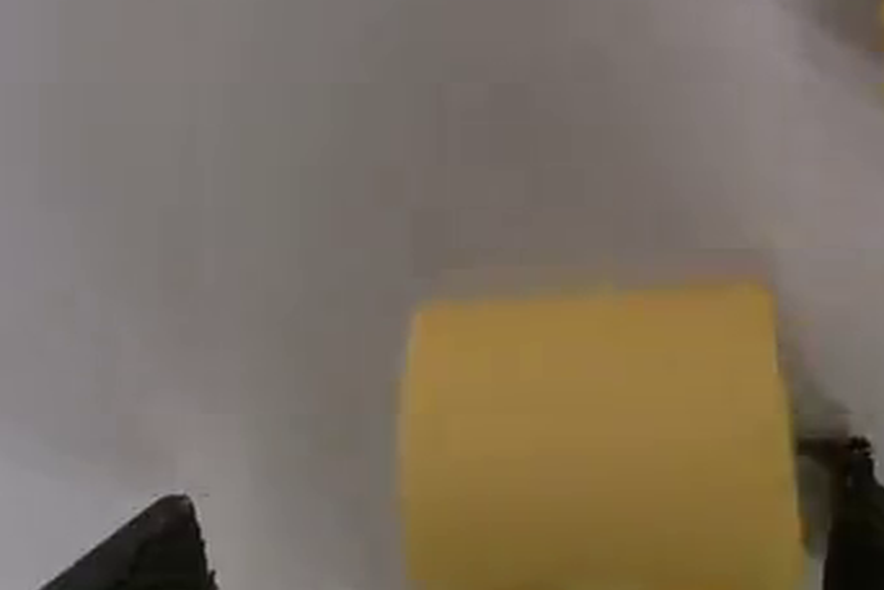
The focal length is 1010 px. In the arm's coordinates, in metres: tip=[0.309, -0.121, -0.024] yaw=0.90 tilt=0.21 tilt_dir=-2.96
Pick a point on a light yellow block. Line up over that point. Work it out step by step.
Light yellow block: at (598, 438)
Going straight down, the gripper lands at: (515, 542)
Offset right in the image: about 0.009 m
Offset up in the image: about 0.021 m
Image right, in the arm's axes = (cos(yaw), sin(yaw)) = (cos(0.90), sin(0.90)) = (0.622, 0.783)
Image up, in the arm's axes = (-sin(yaw), cos(yaw)) = (-0.783, 0.622)
Move = offset right * image right + offset up * image up = 0.009 * (0.622, 0.783) + 0.021 * (-0.783, 0.622) = (-0.011, 0.020) m
Goal = tip + move = (0.309, -0.121) + (-0.011, 0.020) = (0.298, -0.101) m
Length of the move = sqrt((-0.011)^2 + 0.020^2) = 0.023 m
Lined up before moving (within 0.02 m)? 0.023 >= 0.02, so no
